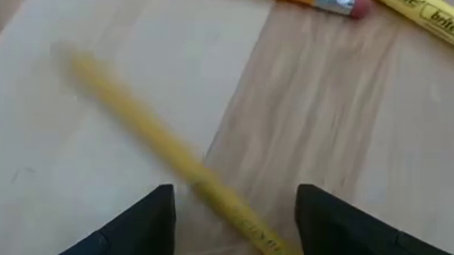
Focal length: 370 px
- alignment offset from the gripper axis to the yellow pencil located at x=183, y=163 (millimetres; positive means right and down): [-18, -8]
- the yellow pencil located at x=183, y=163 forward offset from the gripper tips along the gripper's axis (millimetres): 10
